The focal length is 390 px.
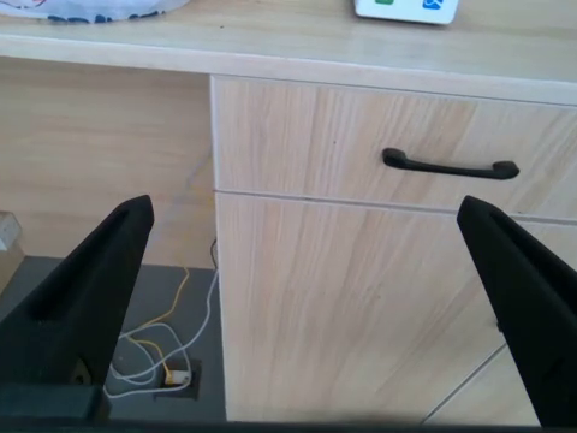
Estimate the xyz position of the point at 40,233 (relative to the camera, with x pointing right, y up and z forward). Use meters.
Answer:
(-0.786, -0.056, 1.248)

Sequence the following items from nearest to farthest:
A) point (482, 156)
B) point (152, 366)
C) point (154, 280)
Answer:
point (482, 156), point (152, 366), point (154, 280)

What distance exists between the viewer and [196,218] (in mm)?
1164

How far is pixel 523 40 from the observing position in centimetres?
39.4

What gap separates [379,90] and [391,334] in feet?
1.379

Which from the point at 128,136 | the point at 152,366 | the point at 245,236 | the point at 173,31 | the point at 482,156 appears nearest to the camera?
the point at 173,31

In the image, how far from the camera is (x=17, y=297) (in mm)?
1203

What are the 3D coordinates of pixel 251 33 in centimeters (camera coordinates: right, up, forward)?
(-3.2, 15.7, 34.7)

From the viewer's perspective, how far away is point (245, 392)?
81.3cm

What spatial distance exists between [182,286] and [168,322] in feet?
0.405

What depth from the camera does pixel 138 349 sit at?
1.131 metres

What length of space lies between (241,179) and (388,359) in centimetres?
45.4

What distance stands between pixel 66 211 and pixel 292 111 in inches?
41.31

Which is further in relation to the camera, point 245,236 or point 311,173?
point 245,236

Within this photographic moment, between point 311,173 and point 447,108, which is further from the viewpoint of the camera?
point 311,173

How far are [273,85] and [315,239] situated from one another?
0.198 meters

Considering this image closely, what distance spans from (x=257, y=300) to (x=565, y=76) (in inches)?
16.78

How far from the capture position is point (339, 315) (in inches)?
23.28

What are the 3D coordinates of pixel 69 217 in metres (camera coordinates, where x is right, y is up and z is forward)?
(-0.659, -0.002, 1.186)

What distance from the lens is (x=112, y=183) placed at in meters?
1.082

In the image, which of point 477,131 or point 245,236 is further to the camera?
point 245,236

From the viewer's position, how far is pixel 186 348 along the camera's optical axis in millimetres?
1143

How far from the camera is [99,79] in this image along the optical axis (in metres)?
0.873
